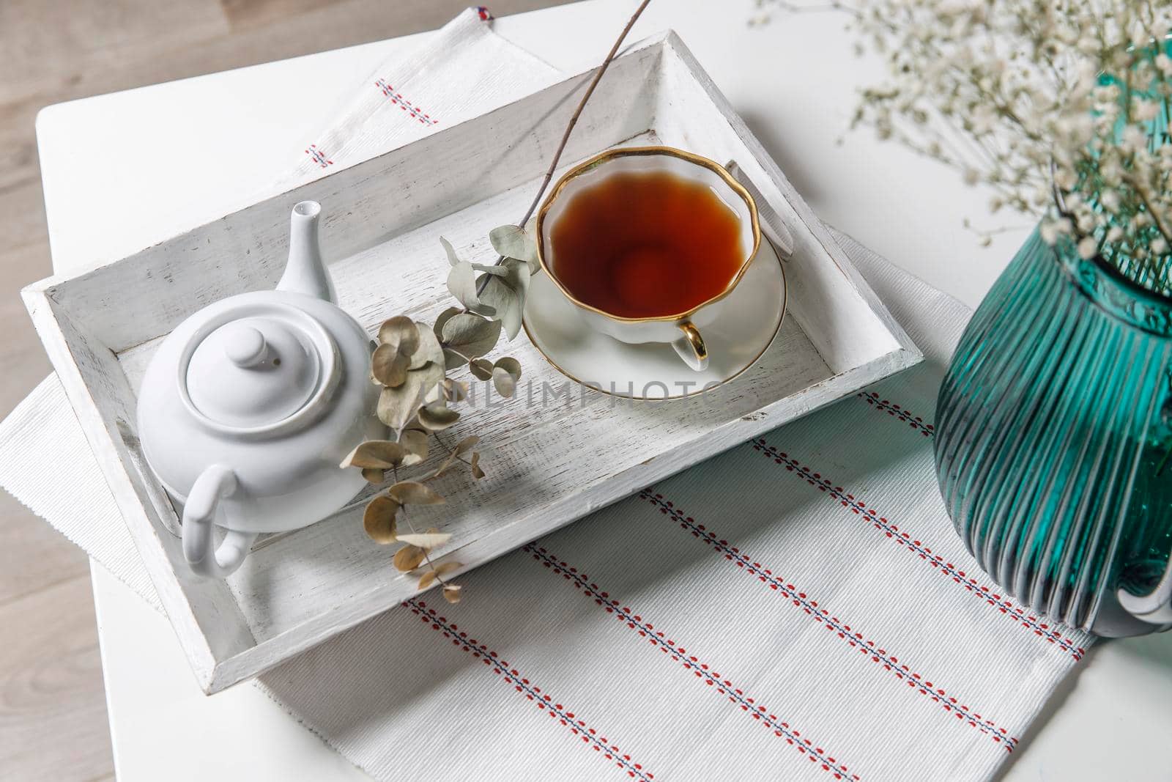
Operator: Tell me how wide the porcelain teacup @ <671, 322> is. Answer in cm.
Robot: 12.4
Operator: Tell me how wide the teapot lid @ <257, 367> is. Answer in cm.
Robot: 8.2
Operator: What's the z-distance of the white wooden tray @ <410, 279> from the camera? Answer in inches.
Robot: 37.4
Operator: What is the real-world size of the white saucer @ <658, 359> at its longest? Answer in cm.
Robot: 14.1
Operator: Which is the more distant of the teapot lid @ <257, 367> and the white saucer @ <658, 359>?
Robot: white saucer
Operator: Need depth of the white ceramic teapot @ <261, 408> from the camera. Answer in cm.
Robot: 77.7
